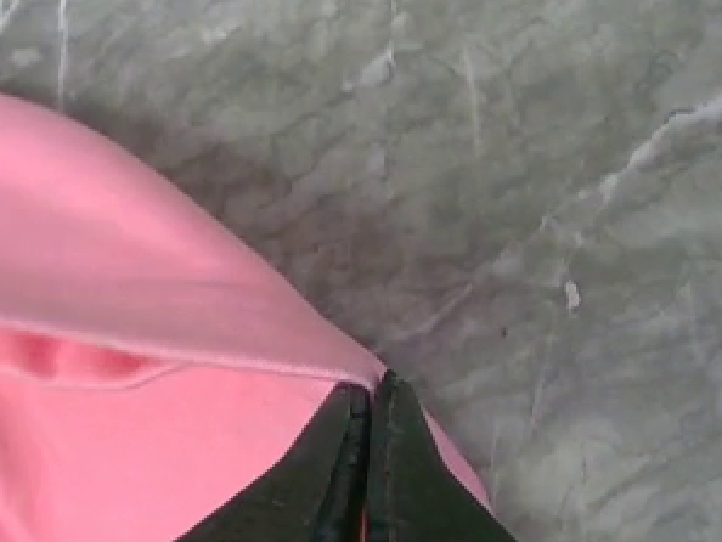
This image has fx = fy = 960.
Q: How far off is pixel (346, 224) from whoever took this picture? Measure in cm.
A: 27.4cm
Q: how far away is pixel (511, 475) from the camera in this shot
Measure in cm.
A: 26.7cm
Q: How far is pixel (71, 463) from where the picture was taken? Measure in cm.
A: 26.4cm
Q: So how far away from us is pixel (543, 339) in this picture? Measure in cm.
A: 26.4cm
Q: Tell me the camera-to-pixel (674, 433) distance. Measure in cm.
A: 25.8cm
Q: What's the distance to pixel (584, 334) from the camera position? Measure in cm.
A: 26.2cm
